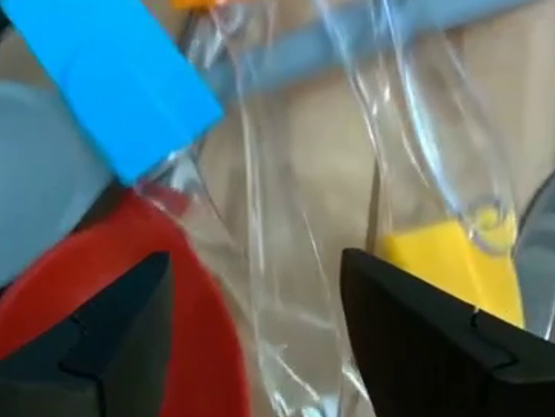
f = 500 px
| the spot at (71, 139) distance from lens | 123 millimetres |
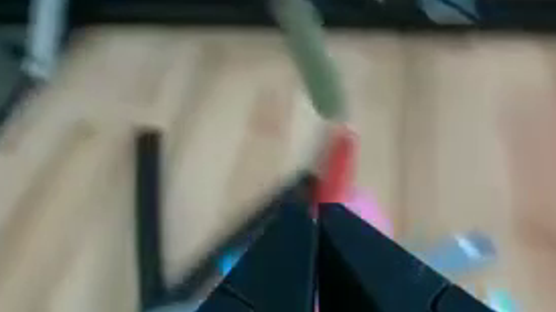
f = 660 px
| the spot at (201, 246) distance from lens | 486 millimetres |
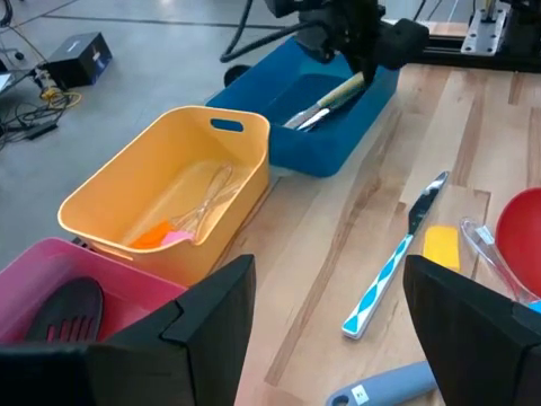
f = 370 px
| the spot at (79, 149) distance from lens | 2288 millimetres |
